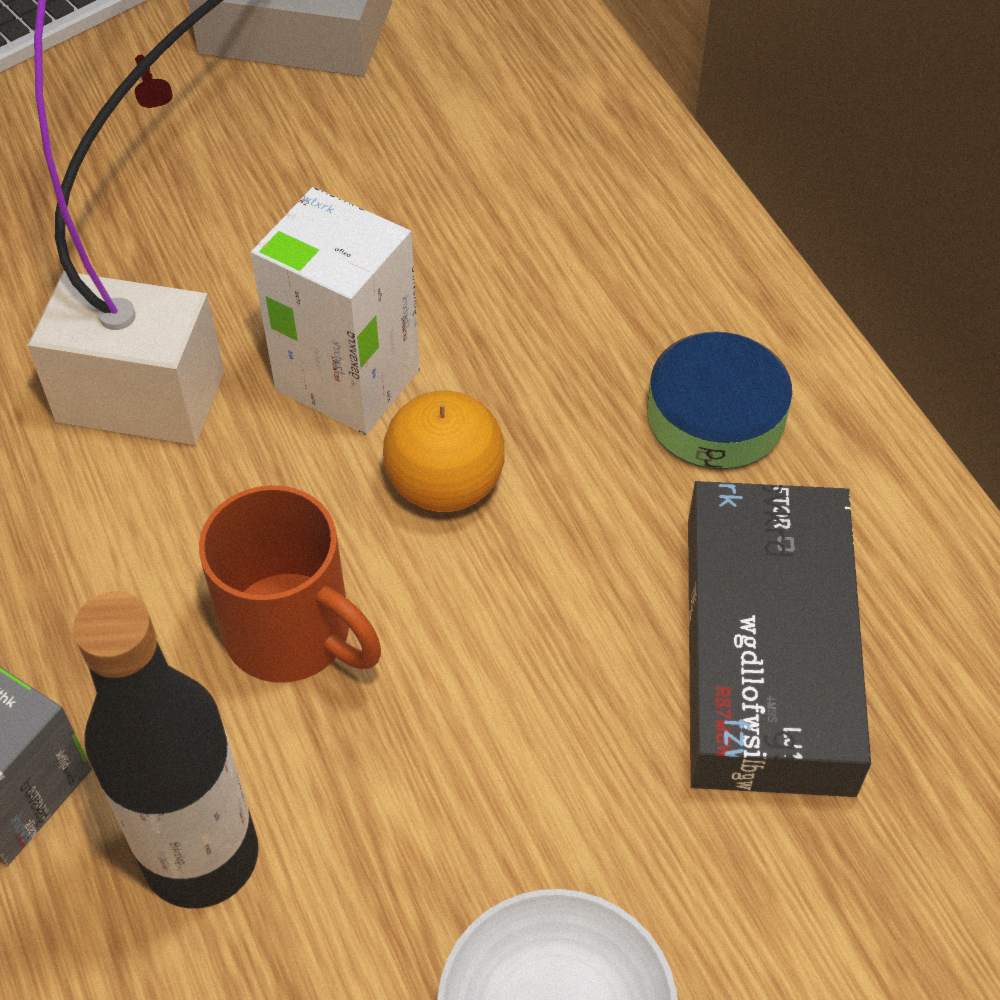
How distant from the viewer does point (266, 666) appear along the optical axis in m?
0.866

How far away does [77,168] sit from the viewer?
92.7cm

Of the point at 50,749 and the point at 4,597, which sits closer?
the point at 50,749

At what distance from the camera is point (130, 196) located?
1.095m

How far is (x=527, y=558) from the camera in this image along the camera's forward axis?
3.040ft

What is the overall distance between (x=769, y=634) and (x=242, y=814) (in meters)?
0.289

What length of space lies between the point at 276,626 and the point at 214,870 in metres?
0.128

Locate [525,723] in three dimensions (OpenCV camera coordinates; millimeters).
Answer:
(14, 121, 866)

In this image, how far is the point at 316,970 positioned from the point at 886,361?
110.1 centimetres

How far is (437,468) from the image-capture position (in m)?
0.897

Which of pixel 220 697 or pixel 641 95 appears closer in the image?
pixel 220 697

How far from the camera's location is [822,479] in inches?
37.76

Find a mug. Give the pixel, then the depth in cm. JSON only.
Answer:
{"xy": [276, 560], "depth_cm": 90.3}

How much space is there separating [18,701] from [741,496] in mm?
403

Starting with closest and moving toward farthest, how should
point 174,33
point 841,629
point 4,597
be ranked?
point 841,629 < point 4,597 < point 174,33

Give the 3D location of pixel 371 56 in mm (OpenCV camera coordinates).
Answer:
(-94, -325, 1174)

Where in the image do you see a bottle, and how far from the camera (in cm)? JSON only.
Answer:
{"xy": [163, 759], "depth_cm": 68.5}

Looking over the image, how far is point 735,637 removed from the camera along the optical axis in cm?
84.9

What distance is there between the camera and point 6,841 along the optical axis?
2.641ft
